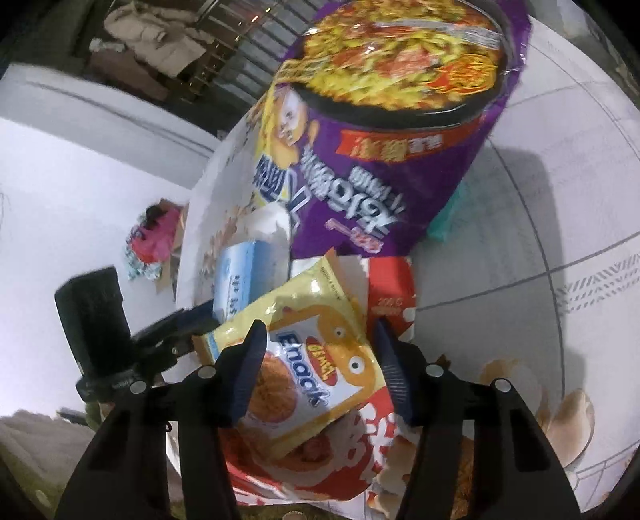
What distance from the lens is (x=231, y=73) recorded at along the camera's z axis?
1698 mm

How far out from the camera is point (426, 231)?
0.126 m

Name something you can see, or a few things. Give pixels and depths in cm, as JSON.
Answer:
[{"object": "yellow snack packet", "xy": [308, 372], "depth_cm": 12.5}]

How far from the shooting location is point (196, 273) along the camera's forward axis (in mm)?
382

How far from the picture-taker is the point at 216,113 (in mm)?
1991

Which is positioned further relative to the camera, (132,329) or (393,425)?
(132,329)

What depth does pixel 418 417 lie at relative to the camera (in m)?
0.057

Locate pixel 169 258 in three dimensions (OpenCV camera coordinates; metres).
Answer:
(-0.828, -0.035, 1.186)

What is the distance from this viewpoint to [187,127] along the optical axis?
106.5cm

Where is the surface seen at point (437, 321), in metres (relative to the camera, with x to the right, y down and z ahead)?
(0.059, 0.029, 0.111)

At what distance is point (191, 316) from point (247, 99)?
8.381 ft

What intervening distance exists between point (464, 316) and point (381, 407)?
6.5 centimetres

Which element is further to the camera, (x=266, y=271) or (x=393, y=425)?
(x=266, y=271)

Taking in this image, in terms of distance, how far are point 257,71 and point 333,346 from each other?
8.247 feet

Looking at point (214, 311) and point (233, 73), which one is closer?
point (214, 311)

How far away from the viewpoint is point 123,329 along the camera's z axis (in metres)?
0.187

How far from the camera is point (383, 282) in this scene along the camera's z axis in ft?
0.440

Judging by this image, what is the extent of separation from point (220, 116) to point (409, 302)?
8.665 feet
